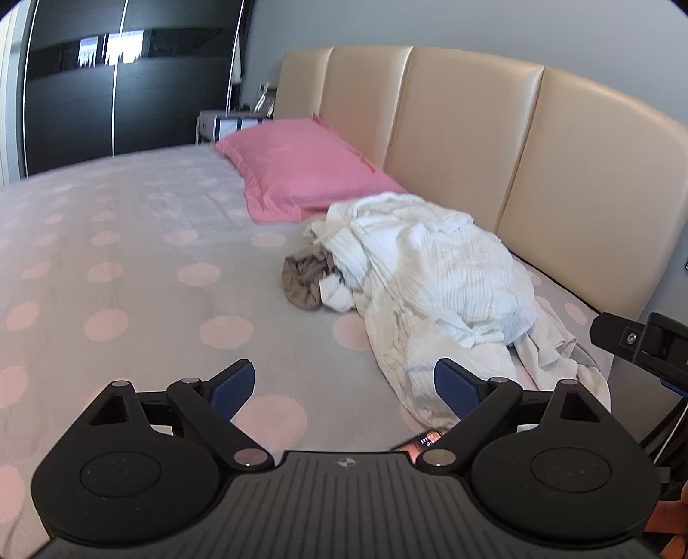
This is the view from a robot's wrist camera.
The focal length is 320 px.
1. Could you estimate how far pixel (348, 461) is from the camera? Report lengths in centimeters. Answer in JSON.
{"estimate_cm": 6.1}
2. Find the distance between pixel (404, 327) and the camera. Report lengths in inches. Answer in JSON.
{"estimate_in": 14.3}
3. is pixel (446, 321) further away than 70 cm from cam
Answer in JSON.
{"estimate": false}
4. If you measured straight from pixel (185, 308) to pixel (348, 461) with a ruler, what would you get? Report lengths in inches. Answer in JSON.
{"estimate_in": 15.6}
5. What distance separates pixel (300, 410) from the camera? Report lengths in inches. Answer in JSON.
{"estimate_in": 12.0}
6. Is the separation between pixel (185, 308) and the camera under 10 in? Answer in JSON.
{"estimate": false}
